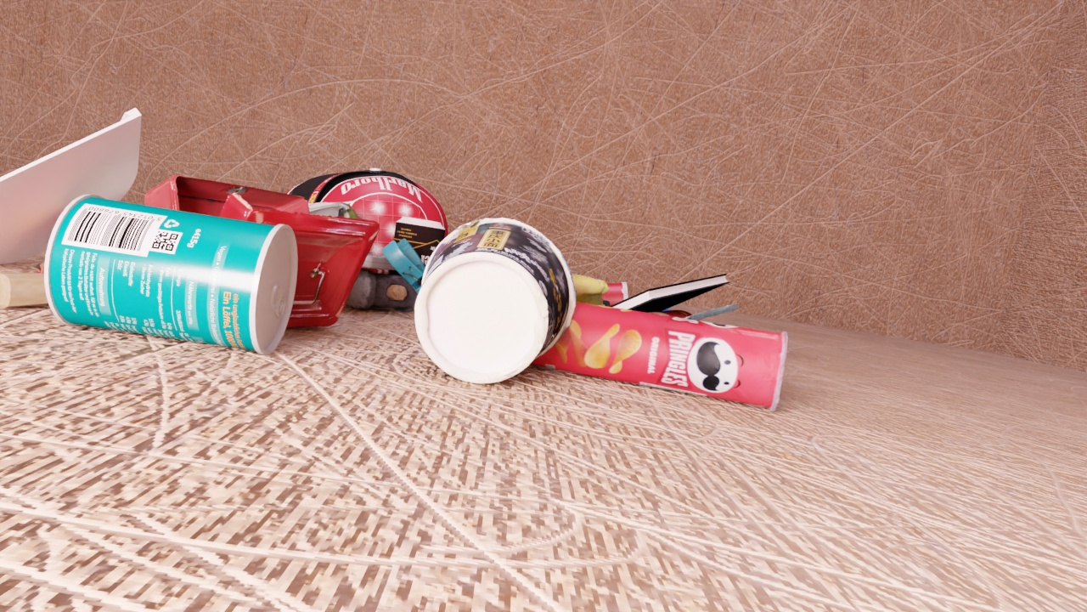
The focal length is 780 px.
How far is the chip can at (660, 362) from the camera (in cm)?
72.1
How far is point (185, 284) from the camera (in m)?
0.534
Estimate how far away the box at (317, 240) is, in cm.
73.7
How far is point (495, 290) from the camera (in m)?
0.590
